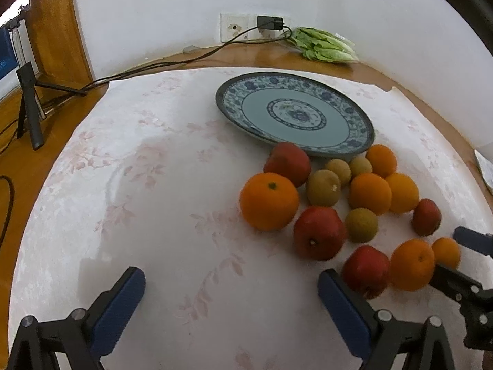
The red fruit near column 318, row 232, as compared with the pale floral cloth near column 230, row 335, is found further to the right in the image.
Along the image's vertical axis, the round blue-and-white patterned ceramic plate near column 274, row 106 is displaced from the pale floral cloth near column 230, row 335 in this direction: up.
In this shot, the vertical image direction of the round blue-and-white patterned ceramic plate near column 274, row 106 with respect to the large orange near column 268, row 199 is up.
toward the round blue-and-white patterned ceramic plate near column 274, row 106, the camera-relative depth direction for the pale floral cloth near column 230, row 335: farther
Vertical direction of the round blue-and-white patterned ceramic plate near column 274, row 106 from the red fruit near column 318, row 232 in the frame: up
